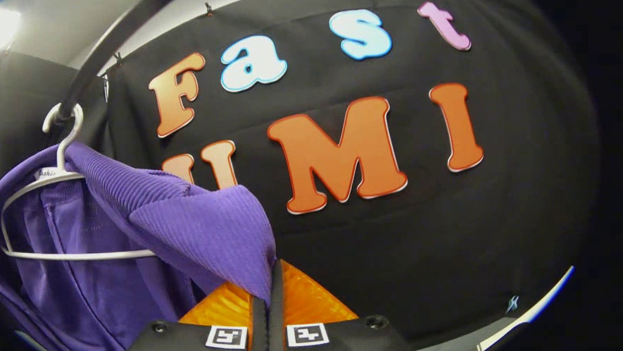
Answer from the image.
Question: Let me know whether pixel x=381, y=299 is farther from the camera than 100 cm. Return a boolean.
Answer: false

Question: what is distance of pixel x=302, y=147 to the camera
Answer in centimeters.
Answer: roughly 67.2 cm

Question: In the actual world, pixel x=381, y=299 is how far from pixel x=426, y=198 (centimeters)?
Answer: roughly 43.6 cm

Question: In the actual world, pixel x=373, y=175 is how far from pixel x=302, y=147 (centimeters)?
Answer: roughly 23.6 cm

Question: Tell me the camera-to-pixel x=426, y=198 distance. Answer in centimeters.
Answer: roughly 66.3 cm

